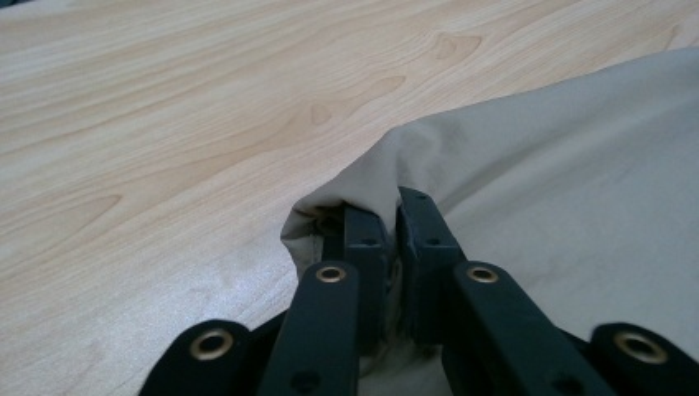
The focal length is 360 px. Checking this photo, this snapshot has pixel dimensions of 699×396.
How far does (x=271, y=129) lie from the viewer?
0.189 meters

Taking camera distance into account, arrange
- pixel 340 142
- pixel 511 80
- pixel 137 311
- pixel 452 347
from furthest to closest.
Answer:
pixel 511 80
pixel 340 142
pixel 137 311
pixel 452 347

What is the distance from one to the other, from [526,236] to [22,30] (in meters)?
0.314

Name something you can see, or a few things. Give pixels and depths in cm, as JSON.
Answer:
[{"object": "cloth", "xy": [577, 190], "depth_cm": 17.8}]

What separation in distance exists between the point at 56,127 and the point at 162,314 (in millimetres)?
121

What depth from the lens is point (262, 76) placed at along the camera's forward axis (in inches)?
8.23

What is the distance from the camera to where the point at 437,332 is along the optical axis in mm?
80

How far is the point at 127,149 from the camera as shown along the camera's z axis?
0.587ft

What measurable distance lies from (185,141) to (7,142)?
0.087m

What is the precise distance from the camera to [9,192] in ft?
0.539

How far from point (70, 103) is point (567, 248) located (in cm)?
26.6

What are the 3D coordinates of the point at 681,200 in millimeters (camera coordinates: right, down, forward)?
(170, 1, 182)

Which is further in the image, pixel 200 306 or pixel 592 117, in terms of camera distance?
pixel 592 117

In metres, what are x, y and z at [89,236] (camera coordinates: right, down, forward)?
(-0.114, 0.017, 0.155)

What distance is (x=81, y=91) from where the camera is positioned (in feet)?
0.646

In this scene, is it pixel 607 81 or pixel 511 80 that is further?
pixel 511 80

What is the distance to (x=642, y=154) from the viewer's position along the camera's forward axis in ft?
0.621

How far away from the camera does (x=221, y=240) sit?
0.157 meters
